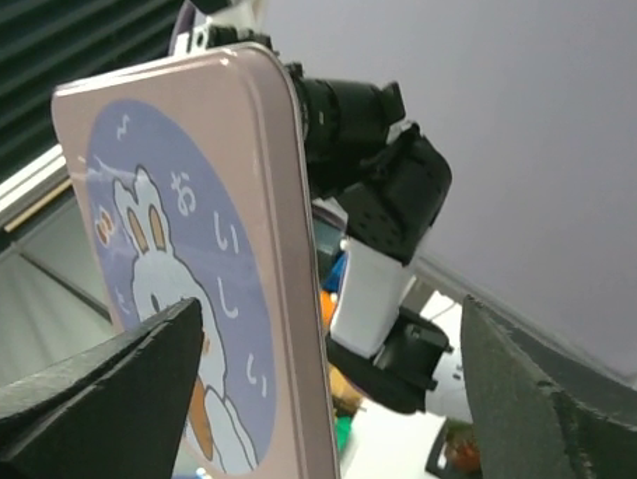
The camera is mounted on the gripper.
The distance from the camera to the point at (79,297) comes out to 282 cm.
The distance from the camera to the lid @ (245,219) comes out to 20 cm.
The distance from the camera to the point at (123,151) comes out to 25 cm.
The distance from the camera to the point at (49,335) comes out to 271 cm.
